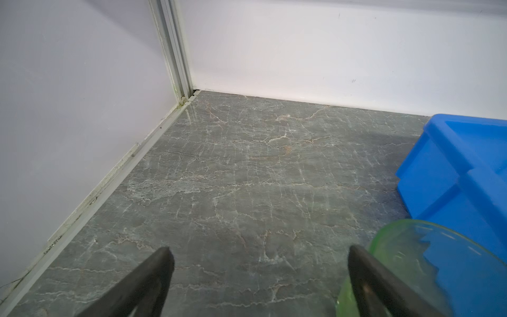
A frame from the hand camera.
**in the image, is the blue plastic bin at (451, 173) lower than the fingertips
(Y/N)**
N.

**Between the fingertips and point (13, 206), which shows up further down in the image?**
The fingertips.

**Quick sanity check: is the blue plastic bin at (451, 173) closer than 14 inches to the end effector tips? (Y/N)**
Y.

